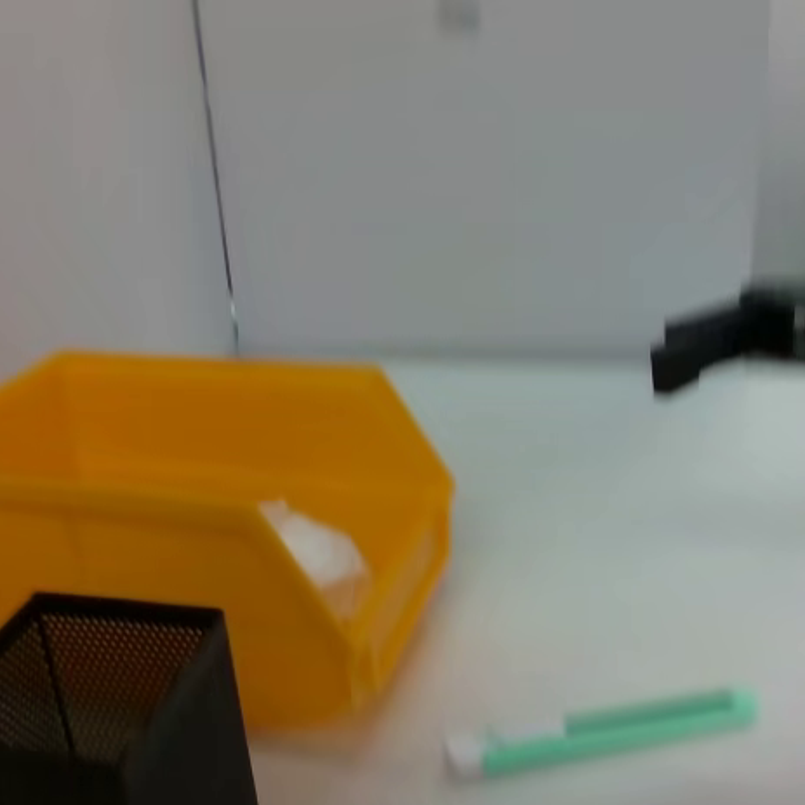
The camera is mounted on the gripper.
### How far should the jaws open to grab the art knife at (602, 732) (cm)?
1.7 cm

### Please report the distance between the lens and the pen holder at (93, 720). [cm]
37.5 cm

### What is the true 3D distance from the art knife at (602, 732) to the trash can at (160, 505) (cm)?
19.2 cm

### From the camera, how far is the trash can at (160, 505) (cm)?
39.5 cm

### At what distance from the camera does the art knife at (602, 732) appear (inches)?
16.3 in

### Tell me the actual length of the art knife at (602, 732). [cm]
12.6 cm

